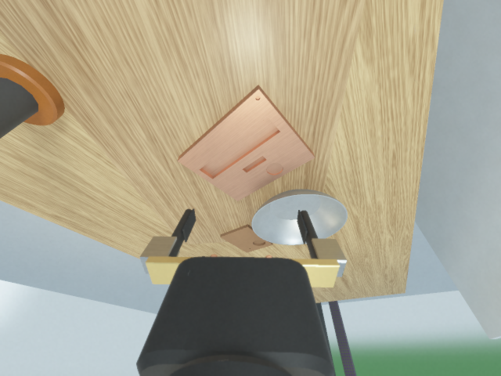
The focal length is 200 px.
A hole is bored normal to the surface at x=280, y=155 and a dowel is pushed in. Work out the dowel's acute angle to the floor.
90 deg.

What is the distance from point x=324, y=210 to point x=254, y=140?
0.26 meters.

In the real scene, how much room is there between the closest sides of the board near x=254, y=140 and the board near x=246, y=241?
0.12 meters.

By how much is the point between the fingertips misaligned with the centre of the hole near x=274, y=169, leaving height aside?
0.11 meters.

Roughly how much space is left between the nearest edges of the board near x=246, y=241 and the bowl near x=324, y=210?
0.05 meters.

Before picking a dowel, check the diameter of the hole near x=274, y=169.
0.03 meters.

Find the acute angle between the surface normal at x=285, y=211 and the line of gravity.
0 deg.

